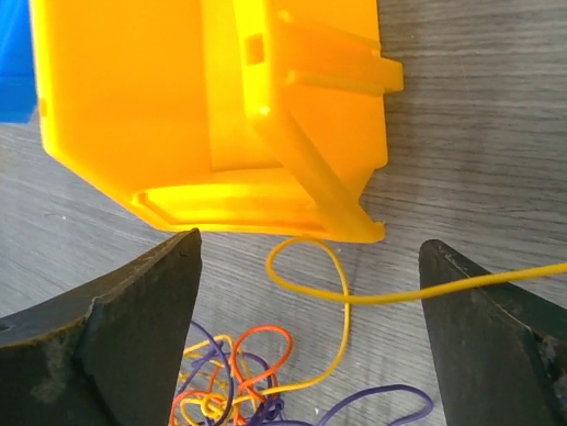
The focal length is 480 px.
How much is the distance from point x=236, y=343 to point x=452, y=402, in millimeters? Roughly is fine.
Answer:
~147 millimeters
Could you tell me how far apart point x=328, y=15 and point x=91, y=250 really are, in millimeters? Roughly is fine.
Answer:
~261 millimeters
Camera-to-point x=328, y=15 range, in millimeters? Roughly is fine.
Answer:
~137 millimeters
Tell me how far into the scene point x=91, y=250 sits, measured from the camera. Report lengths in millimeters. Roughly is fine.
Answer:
~338 millimeters
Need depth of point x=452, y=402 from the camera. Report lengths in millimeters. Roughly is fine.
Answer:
~115 millimeters
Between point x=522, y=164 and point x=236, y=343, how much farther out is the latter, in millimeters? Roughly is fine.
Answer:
~97 millimeters
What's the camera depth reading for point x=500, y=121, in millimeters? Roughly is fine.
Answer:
~151 millimeters
